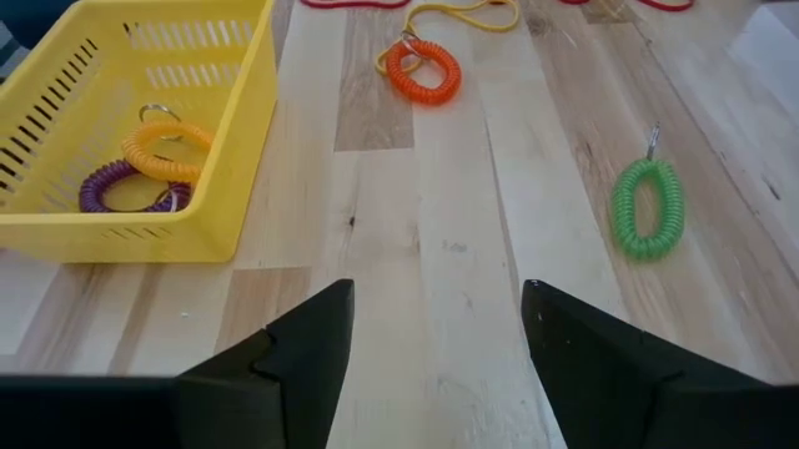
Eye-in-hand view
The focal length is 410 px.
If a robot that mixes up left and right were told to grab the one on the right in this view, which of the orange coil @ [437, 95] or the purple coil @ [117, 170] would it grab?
the purple coil
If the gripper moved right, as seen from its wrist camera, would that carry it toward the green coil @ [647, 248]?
yes
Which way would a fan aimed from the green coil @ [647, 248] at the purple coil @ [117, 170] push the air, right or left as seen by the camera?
left
